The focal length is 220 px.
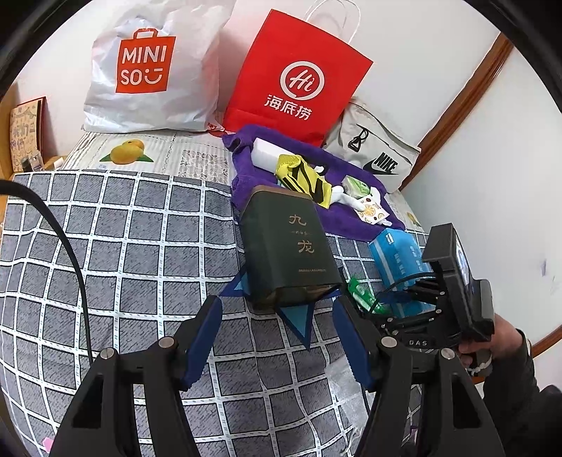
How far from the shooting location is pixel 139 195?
0.675 ft

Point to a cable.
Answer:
[70, 253]

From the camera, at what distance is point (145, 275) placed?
178mm

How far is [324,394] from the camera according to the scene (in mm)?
185

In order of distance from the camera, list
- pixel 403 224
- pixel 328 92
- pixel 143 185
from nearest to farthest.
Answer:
1. pixel 143 185
2. pixel 328 92
3. pixel 403 224

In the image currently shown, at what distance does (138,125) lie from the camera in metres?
0.259

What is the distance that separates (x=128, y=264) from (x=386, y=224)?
44.7 centimetres

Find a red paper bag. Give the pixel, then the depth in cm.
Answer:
(299,81), 31.8 cm

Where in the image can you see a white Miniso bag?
(148, 70)

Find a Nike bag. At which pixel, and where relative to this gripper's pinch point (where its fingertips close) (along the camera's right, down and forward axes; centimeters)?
(376,158), offset (25.1, -25.1, 34.3)

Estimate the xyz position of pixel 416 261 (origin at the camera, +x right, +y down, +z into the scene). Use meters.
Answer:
(0.234, 0.028, 0.308)

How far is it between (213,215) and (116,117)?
0.252m

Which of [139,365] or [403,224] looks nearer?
[139,365]

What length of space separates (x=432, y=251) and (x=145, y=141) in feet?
1.362

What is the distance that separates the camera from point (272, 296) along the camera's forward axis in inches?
7.45

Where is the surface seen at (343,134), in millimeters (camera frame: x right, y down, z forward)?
(156, -258, 445)

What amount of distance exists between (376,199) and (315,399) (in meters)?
0.396

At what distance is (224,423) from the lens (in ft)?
0.434

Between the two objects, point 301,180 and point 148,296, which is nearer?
point 148,296

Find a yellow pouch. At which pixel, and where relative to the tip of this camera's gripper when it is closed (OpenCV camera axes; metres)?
(306, 179), offset (0.044, -0.133, 0.185)

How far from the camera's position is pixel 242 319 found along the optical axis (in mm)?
194

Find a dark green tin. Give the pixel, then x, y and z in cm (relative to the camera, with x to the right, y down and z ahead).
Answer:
(288, 246), at (1.0, 0.2, 19.7)

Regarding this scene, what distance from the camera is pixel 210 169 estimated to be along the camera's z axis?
1.002 feet
